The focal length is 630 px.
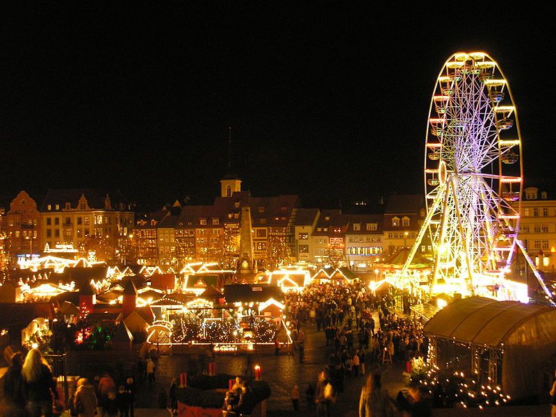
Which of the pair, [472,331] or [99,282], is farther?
[99,282]

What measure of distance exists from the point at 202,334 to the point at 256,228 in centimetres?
5199

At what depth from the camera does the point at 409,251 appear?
143ft

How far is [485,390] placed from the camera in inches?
578

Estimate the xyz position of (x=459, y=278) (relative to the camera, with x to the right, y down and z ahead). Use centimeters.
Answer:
(907, 350, 3167)

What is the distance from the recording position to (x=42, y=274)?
44.3m

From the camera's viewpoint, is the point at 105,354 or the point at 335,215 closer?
the point at 105,354

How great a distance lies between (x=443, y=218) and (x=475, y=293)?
169 inches

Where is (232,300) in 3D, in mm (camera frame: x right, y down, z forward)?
(-1994, 4033, 27688)

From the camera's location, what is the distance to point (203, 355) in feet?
75.0

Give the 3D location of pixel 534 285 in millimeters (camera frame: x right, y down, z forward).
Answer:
(15425, 4613, 37969)

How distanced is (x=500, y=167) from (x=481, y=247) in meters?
4.29

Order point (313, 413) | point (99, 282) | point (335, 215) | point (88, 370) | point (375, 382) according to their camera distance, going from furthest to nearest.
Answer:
point (335, 215), point (99, 282), point (88, 370), point (313, 413), point (375, 382)

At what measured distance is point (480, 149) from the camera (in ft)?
99.5

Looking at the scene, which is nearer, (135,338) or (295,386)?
(295,386)

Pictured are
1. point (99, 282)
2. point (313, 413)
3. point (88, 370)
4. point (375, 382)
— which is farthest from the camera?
point (99, 282)

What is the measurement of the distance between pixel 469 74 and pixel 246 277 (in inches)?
807

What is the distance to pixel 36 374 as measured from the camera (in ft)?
25.8

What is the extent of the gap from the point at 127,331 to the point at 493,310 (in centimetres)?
1263

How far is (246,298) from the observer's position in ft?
91.0

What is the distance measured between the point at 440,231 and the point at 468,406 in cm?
1818

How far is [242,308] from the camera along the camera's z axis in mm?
28297

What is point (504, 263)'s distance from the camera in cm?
3497
